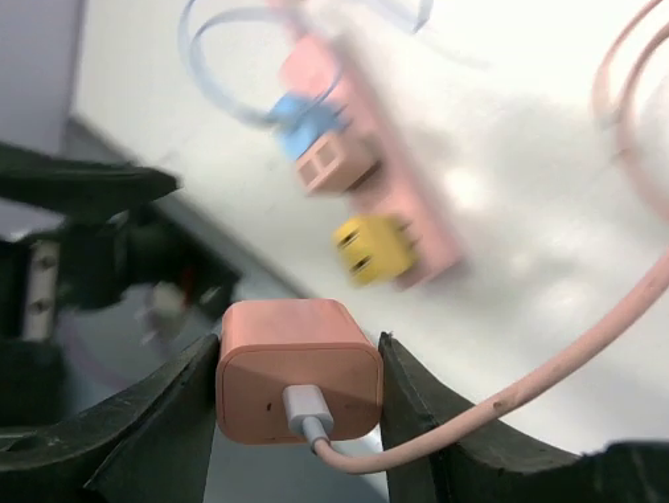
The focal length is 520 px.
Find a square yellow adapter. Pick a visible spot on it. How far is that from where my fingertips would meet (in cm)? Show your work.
Where the fingertips would meet: at (298, 349), depth ≈ 14.9 cm
Square yellow adapter: at (373, 246), depth ≈ 31.2 cm
Forward = object depth − fingertip depth = 31.2 − 14.9 = 16.3 cm
Right of the fingertips ≈ 3.9 cm
Down from the fingertips ≈ -4.1 cm
Total distance = √(forward² + right² + down²) = √(16.3² + 3.9² + (-4.1)²) = 17.3 cm
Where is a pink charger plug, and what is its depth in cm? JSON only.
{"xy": [284, 343], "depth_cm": 12.8}
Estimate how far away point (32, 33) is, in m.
0.62
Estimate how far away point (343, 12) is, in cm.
39.1
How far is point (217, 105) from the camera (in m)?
0.50
